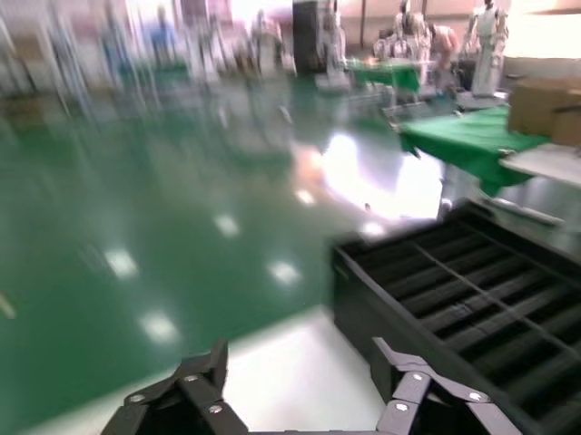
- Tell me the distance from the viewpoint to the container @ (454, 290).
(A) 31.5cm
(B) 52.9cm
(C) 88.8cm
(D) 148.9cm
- B
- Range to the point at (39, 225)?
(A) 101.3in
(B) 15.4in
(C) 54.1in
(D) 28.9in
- A
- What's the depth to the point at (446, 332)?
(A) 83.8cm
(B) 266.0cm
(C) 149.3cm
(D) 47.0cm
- D
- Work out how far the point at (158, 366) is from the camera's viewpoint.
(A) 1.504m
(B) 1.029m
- A
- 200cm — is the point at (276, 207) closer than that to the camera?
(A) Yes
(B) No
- B
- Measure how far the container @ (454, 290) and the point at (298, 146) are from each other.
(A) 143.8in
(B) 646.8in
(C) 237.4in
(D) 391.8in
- A
